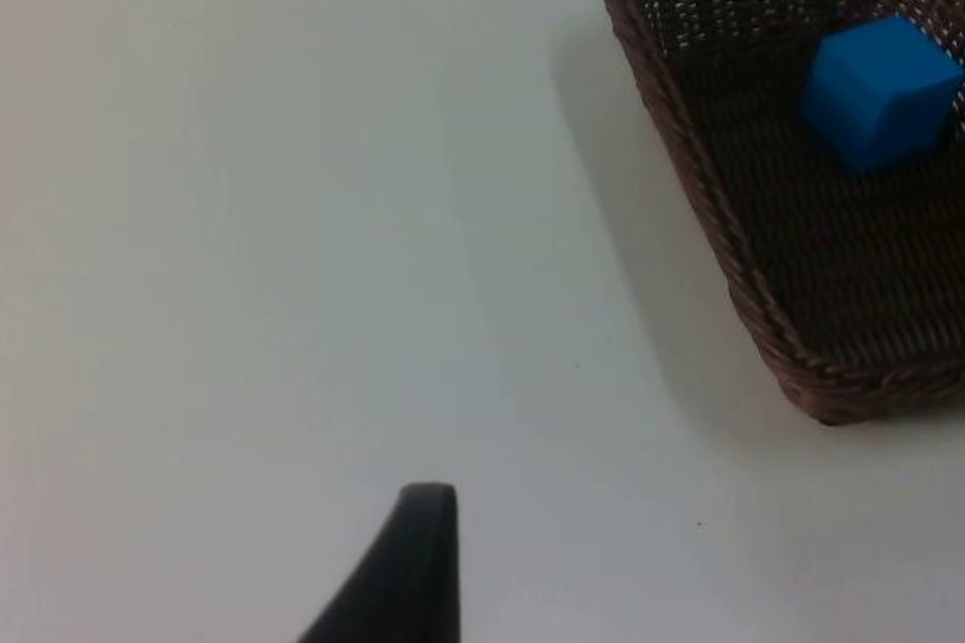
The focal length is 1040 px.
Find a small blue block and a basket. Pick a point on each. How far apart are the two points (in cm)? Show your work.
Small blue block: pixel (882, 87), depth ≈ 49.8 cm
Basket: pixel (876, 283), depth ≈ 49.1 cm
Offset in the image plane ≈ 9.4 cm
Depth offset = 49.8 - 49.1 = 0.7 cm
Straight-line distance = sqrt(offset in the image plane^2 + depth offset^2) = sqrt(9.4^2 + 0.7^2) = 9.4 cm
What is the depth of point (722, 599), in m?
0.41
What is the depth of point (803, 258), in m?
0.50
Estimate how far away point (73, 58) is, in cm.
64.8
